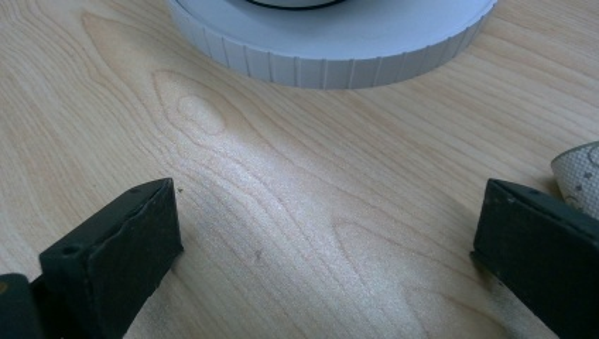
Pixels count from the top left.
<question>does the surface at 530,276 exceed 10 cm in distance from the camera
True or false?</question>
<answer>False</answer>
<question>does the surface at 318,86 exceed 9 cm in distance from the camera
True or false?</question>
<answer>True</answer>
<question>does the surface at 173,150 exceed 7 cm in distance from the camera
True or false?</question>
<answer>True</answer>
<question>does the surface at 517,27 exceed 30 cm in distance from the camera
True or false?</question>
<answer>False</answer>
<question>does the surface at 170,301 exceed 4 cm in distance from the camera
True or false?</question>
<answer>True</answer>
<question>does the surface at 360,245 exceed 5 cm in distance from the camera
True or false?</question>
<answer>True</answer>
